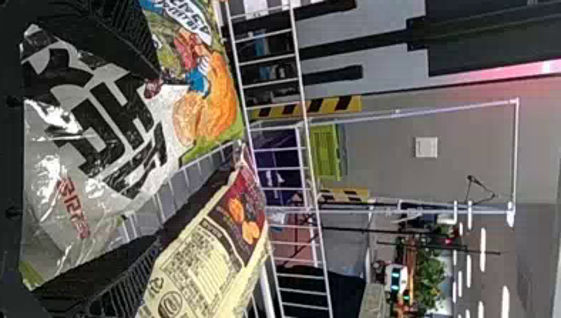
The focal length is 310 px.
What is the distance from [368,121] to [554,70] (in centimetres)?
94.7

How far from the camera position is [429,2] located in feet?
3.533

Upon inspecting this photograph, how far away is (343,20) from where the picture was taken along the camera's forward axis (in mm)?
1830

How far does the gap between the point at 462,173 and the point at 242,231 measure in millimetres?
1879

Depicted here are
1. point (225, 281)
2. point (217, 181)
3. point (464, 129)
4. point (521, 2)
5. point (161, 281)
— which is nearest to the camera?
point (161, 281)

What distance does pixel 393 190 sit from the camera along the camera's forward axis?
1991mm

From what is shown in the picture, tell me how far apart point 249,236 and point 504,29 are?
1.149m

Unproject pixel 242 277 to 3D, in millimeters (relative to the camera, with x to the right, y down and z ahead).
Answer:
(-33, 103, 270)

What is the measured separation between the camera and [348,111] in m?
1.959

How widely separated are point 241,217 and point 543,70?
191.4 cm

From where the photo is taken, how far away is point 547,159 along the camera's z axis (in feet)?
5.303

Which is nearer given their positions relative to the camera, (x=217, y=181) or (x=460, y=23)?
(x=217, y=181)

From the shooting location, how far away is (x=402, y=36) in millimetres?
1081

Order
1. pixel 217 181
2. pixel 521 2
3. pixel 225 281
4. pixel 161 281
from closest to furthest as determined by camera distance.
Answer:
1. pixel 161 281
2. pixel 225 281
3. pixel 217 181
4. pixel 521 2

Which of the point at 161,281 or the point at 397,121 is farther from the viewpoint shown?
the point at 397,121

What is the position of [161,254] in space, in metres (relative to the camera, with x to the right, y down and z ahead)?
(-0.083, 0.066, 0.215)

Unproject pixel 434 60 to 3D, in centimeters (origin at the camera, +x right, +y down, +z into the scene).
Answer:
(57.8, -36.8, 114.1)

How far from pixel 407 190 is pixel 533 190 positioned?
648 millimetres

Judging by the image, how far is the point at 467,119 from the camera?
1723mm

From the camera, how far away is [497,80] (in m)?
1.632

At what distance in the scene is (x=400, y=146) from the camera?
1898 mm

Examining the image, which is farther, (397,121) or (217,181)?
(397,121)

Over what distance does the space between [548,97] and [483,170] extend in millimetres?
477
